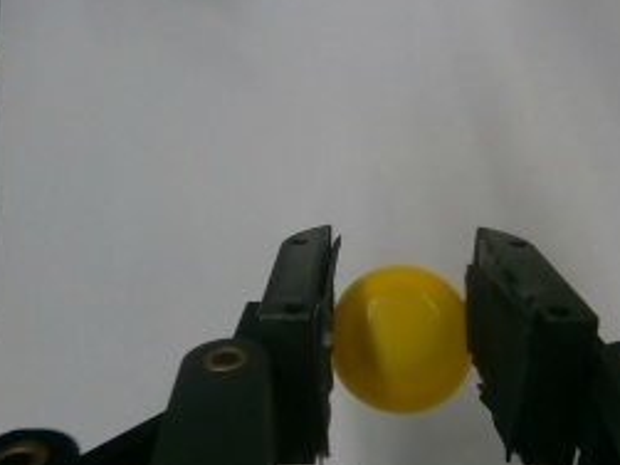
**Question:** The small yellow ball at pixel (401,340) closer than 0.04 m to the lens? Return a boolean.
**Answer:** False

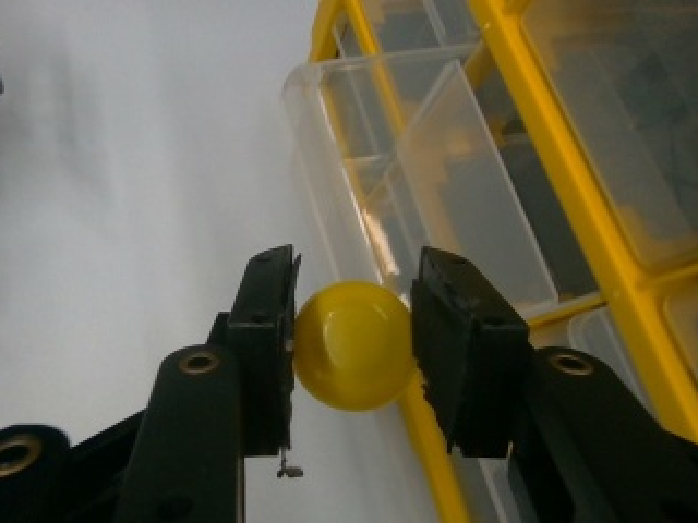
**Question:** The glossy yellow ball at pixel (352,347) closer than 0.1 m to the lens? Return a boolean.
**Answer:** True

